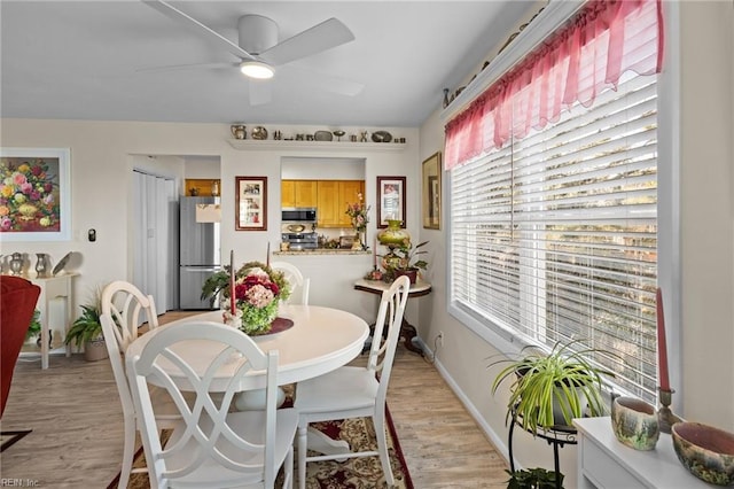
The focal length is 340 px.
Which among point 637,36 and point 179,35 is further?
point 179,35

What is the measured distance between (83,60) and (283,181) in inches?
132

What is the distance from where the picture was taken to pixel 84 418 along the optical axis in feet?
7.77

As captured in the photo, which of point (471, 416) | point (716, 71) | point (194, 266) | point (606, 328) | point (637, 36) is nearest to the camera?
point (716, 71)

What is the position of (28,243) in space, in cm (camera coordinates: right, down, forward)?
(-351, -1, 355)

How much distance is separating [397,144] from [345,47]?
1.76 metres

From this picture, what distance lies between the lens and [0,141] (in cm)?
352

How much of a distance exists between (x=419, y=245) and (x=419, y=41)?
2023 millimetres

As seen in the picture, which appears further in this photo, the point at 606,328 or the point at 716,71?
the point at 606,328

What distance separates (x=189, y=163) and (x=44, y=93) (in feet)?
8.56

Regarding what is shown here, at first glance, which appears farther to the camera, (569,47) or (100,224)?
(100,224)

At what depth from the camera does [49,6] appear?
173 centimetres

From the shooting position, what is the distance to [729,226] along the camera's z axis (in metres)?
0.83

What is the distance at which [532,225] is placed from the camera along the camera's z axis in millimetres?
1695

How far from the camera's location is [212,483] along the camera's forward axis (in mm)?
1149

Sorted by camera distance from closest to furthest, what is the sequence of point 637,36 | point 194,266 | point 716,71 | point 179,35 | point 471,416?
point 716,71, point 637,36, point 179,35, point 471,416, point 194,266

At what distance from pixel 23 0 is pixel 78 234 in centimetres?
261

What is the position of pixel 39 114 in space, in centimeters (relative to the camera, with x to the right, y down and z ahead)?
(-324, -129, 339)

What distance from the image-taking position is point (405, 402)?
2551mm

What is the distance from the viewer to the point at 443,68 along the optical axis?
2381mm

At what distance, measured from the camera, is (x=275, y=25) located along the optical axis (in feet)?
6.03

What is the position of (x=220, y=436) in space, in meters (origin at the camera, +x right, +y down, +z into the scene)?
(-0.59, 0.77, 1.38)

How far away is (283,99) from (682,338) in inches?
118
